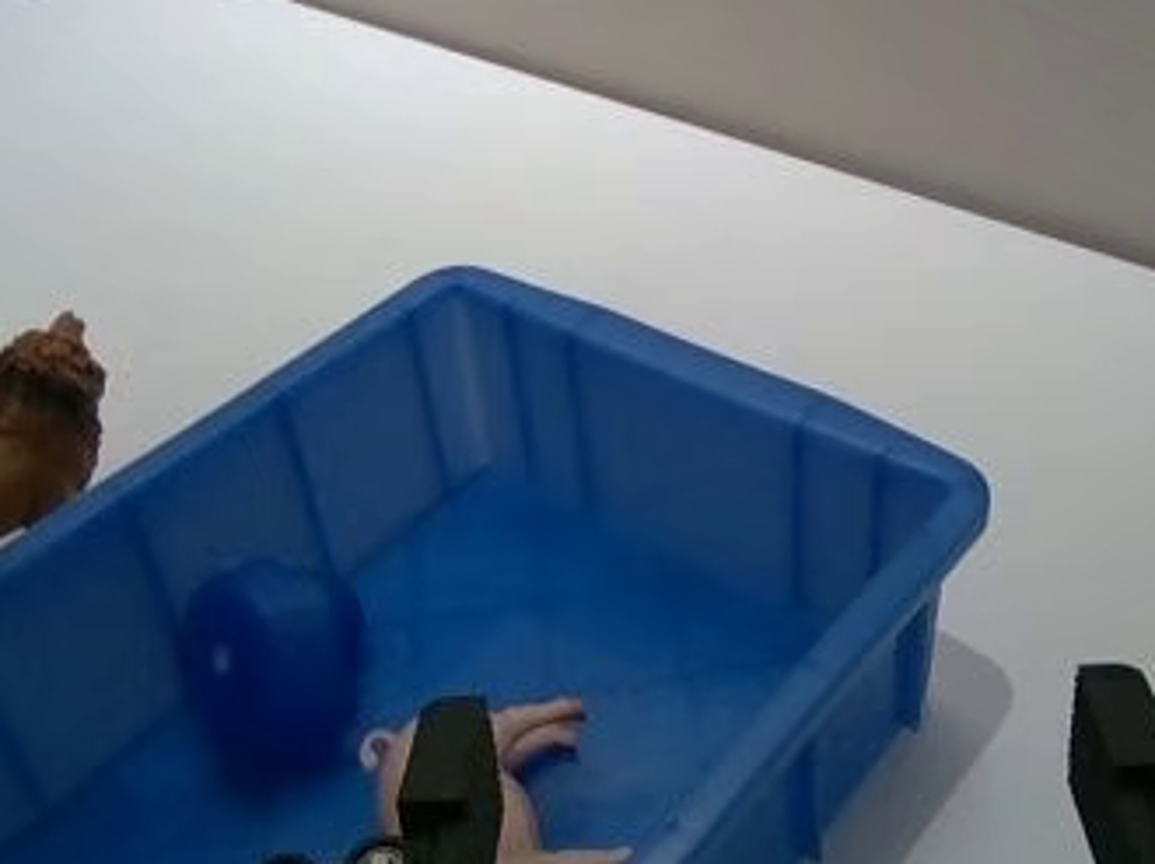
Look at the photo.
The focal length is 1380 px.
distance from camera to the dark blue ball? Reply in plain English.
13.0 in from the camera.
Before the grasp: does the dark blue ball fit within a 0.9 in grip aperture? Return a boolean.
False
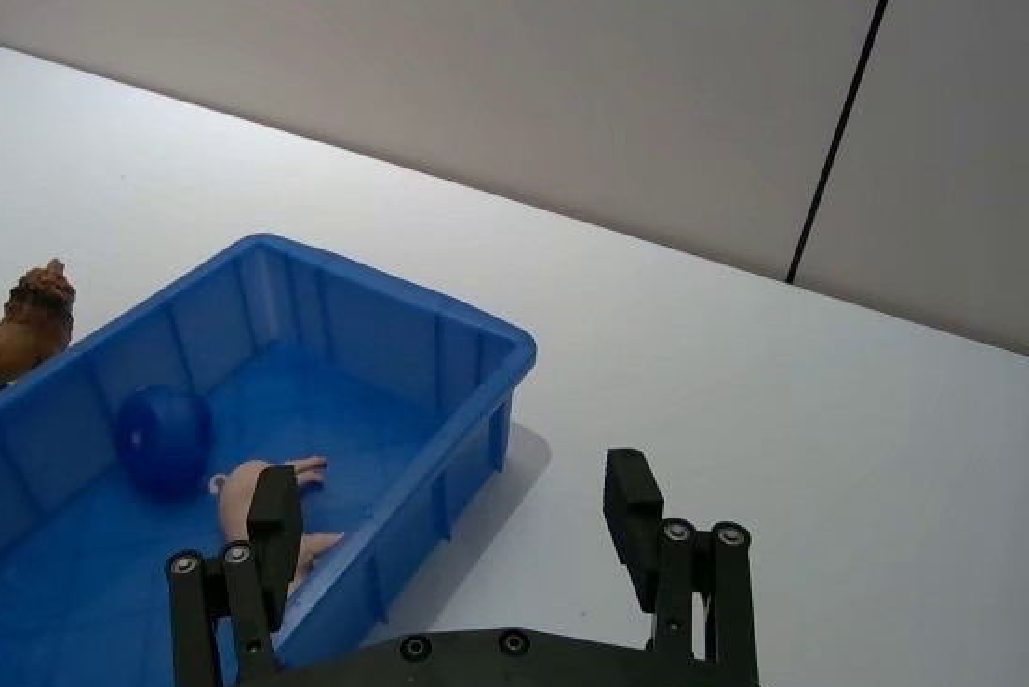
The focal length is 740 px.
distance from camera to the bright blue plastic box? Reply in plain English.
12.2 in from the camera.
